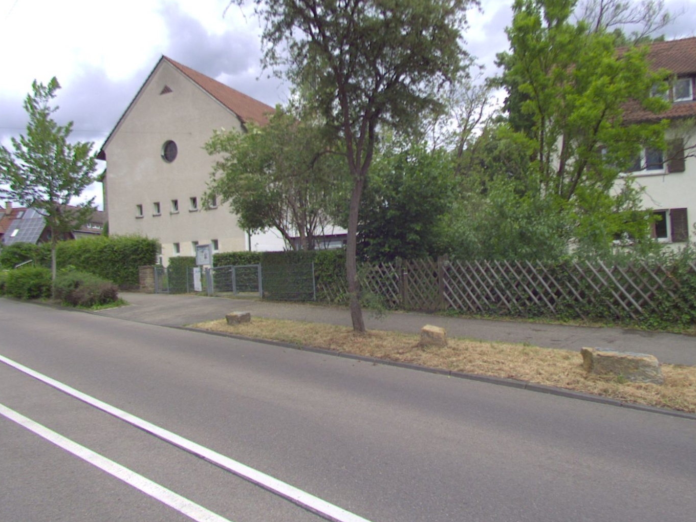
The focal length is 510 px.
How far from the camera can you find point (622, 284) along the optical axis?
9.10m

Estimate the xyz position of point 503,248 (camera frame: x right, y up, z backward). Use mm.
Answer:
(3314, 256, -10971)

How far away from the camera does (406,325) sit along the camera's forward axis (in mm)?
10354

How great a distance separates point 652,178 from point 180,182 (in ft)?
89.1

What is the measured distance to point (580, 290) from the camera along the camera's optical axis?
9709mm

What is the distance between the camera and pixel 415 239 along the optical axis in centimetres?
1218

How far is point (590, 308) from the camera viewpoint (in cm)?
943

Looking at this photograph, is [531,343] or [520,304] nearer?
[531,343]

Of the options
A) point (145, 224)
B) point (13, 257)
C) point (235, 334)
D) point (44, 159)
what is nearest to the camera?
point (235, 334)

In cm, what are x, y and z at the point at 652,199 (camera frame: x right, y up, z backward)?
(1308, 259, -2214)

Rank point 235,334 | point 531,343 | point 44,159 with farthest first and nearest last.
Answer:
point 44,159 → point 235,334 → point 531,343

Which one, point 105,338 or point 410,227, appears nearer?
point 105,338

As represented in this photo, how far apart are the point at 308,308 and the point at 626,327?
7.81m

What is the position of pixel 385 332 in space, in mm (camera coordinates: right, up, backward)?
(697, -1309, -9652)

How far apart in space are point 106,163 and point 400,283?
31949 mm

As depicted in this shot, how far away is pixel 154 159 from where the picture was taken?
115 ft

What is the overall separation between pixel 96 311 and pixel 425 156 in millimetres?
11084

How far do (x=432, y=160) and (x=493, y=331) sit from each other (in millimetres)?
4727

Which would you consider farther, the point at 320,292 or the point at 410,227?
the point at 320,292

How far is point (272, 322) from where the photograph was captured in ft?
38.2

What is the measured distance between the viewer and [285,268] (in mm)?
15297

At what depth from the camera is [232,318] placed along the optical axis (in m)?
12.8

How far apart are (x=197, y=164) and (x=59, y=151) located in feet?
44.3
